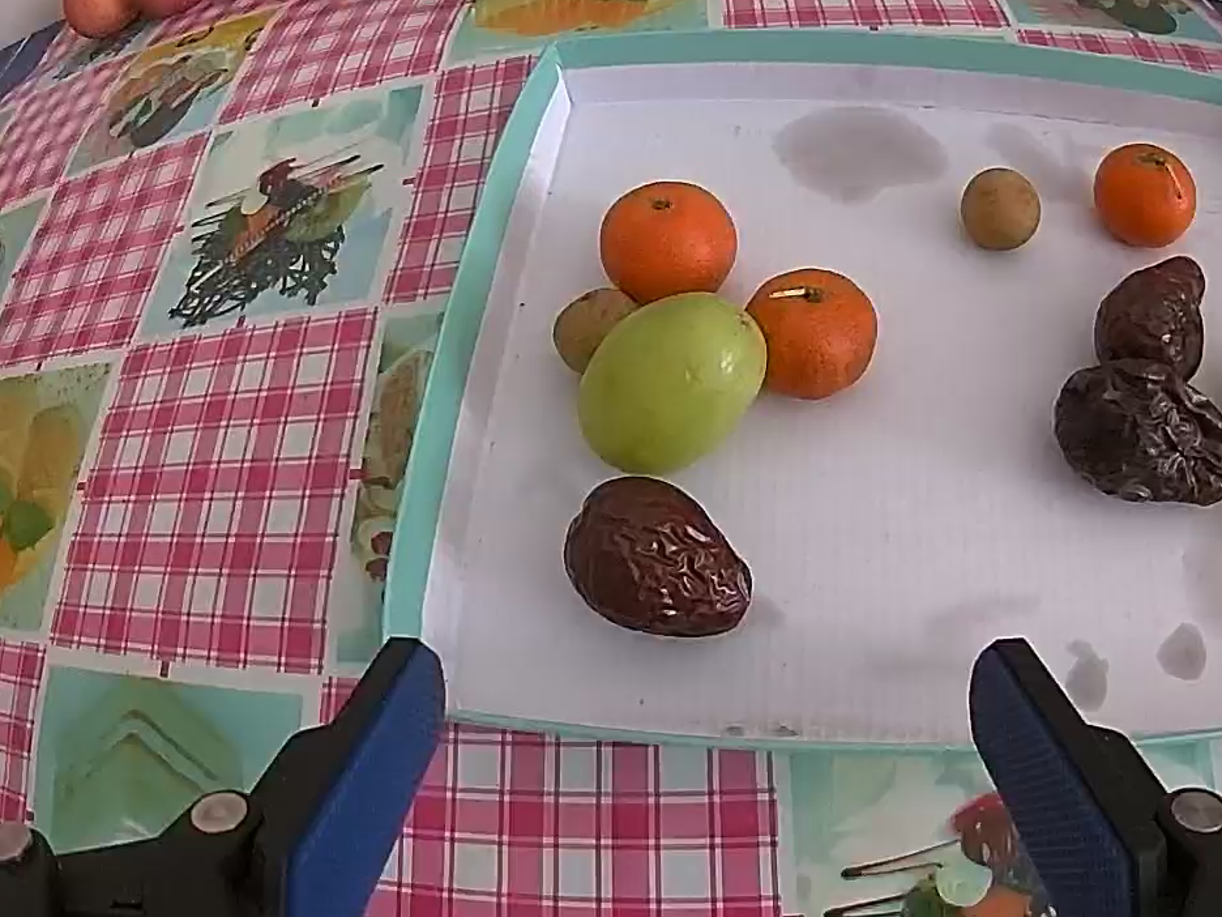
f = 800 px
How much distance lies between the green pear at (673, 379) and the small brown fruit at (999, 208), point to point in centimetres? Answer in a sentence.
The estimated distance from the small brown fruit at (999, 208) to the green pear at (673, 379) is 11.9 cm.
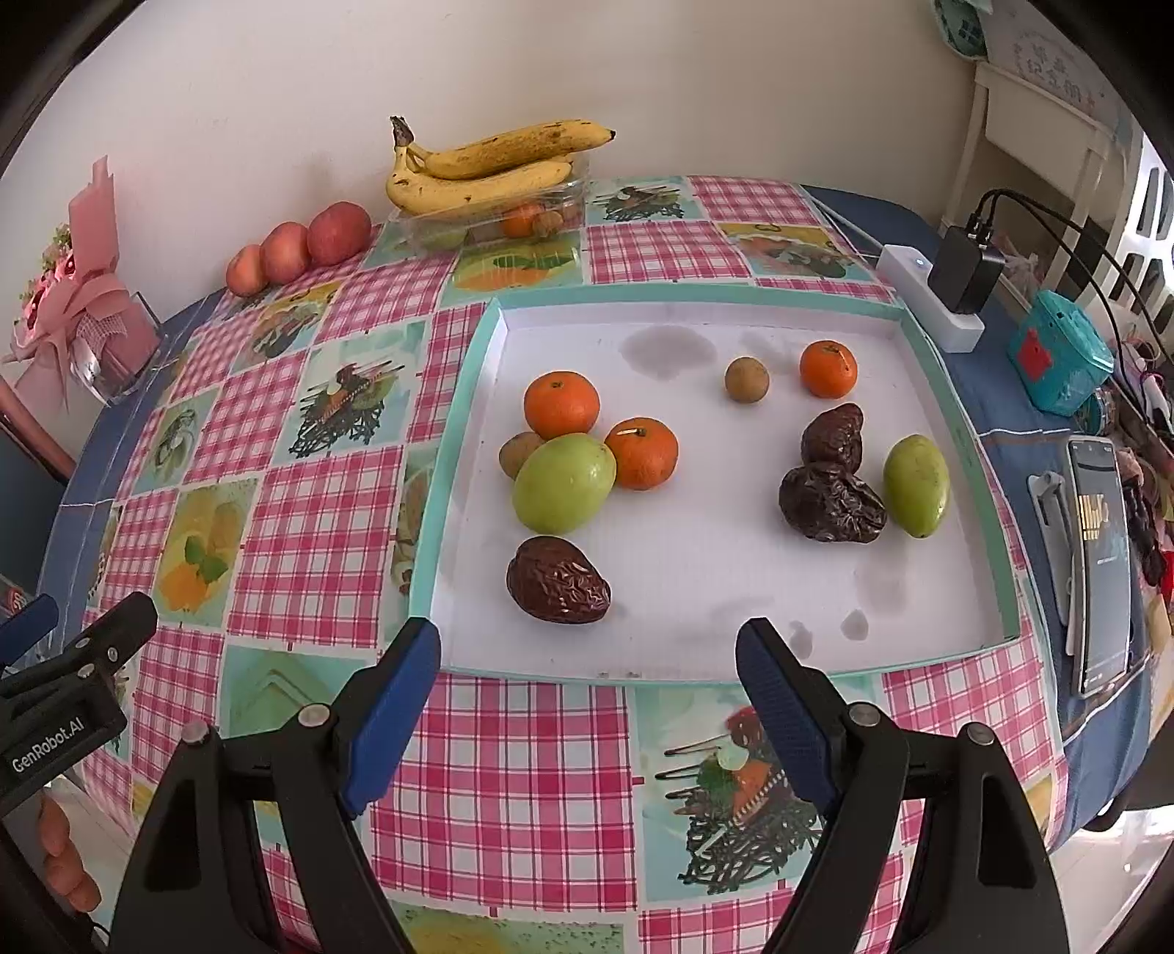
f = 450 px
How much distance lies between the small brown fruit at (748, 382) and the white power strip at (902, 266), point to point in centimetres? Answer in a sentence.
The estimated distance from the white power strip at (902, 266) to the small brown fruit at (748, 382) is 23.7 cm.
